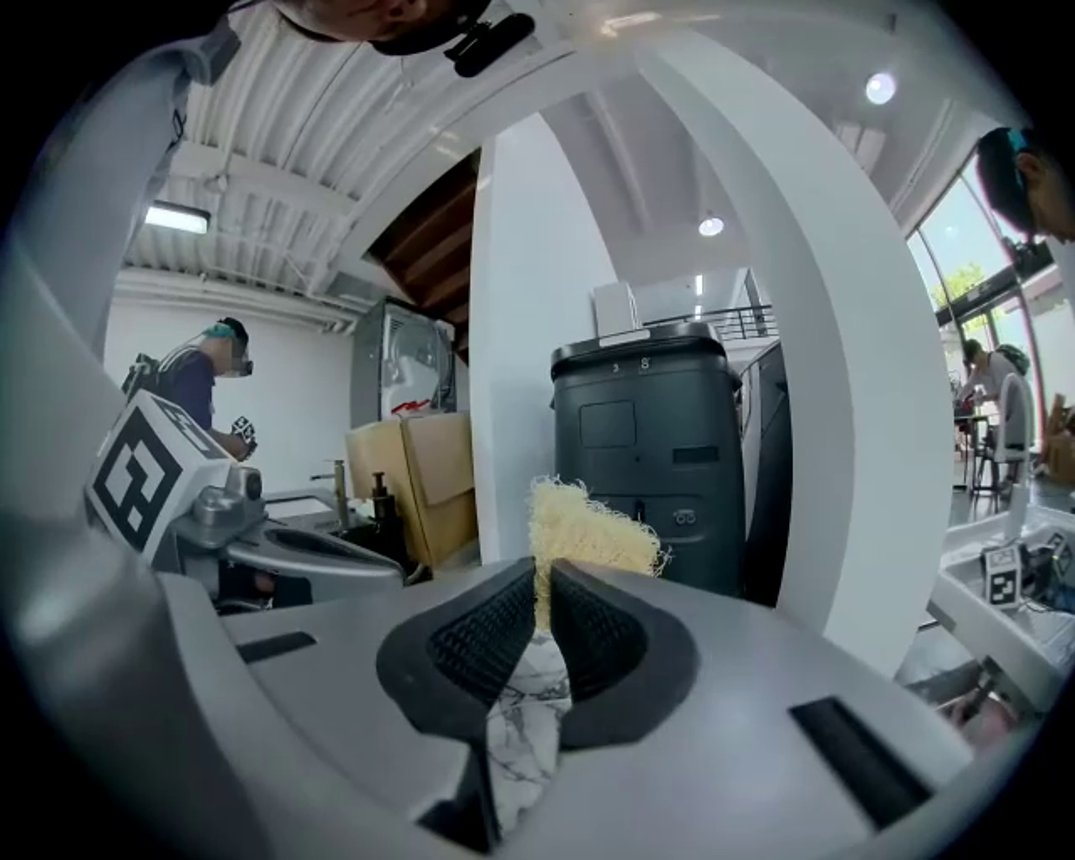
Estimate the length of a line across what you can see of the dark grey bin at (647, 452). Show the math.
Physical span: about 53.7 cm
Opposite edges: (554, 466), (741, 456)
Span in the image = sqrt((741 - 554)^2 + (466 - 456)^2) = 187 px
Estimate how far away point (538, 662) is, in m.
0.304
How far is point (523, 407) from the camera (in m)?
0.972
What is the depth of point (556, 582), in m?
0.099
